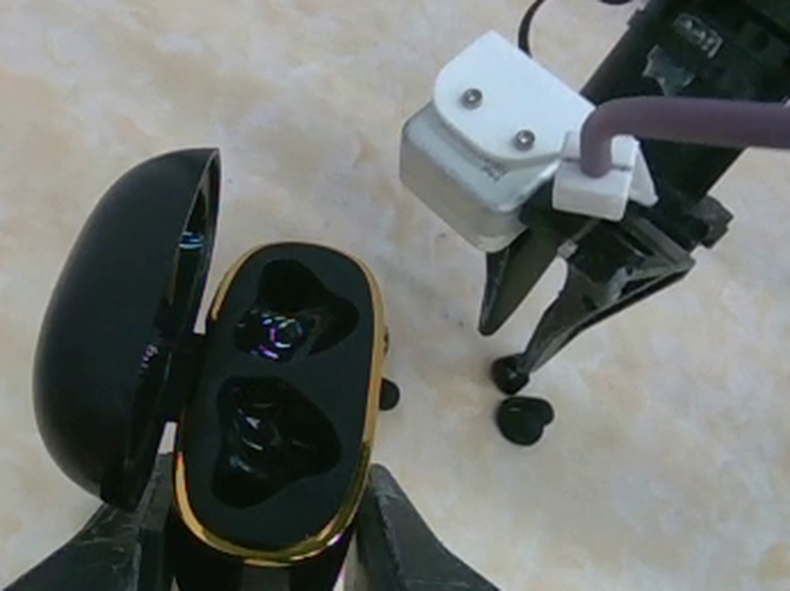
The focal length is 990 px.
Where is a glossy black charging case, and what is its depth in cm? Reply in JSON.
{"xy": [261, 384], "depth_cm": 11.9}
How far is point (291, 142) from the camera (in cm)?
48.9
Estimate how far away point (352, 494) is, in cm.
11.5
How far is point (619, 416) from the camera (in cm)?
46.5
